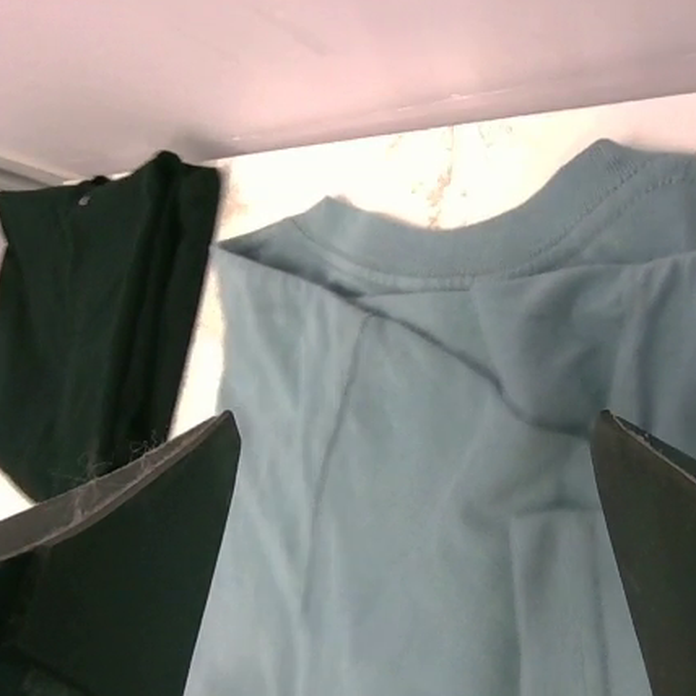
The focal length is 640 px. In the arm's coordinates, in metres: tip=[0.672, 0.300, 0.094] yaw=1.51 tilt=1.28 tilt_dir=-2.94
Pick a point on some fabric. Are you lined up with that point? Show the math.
Fabric: at (418, 578)
Spot straight below the gripper: (557, 461)
Gap right in the picture: about -0.061 m
Gap up in the picture: about -0.036 m
Picture right, in the arm's axes = (cos(yaw), sin(yaw)) = (cos(1.51), sin(1.51)) = (0.061, 0.998)
Picture up, in the arm's axes = (-sin(yaw), cos(yaw)) = (-0.998, 0.061)
Move = gap right * picture right + gap up * picture up = -0.061 * (0.061, 0.998) + (-0.036) * (-0.998, 0.061) = (0.032, -0.063) m
Target = tip + move = (0.672, 0.300) + (0.032, -0.063) = (0.704, 0.237) m
Distance to move = sqrt(0.032^2 + (-0.063)^2) = 0.071 m
Lined up (within 0.02 m)? 0.071 >= 0.02, so no
